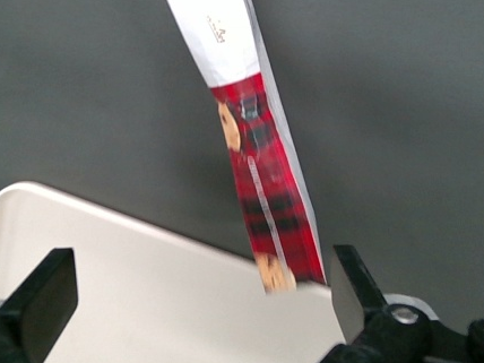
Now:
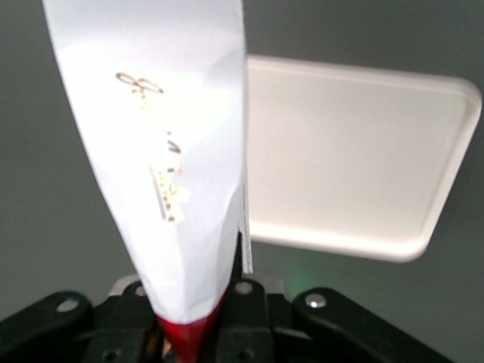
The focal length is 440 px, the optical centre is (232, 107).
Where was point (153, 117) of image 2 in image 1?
moved
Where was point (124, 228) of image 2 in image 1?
moved
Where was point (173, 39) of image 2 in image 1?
moved
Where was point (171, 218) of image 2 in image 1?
moved
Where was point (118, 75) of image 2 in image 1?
moved
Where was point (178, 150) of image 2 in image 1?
moved
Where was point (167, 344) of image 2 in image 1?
on the gripper
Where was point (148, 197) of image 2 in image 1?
moved
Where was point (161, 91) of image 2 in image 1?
moved
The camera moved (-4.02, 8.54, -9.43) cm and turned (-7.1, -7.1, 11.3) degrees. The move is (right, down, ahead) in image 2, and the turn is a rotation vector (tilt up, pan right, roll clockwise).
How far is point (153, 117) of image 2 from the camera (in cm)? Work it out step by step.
Same point in image 1: it moved, so can't triangulate
Estimated depth ~ 9.4 cm
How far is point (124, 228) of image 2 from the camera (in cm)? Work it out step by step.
Same point in image 1: it moved, so can't triangulate
Estimated depth ~ 9.5 cm
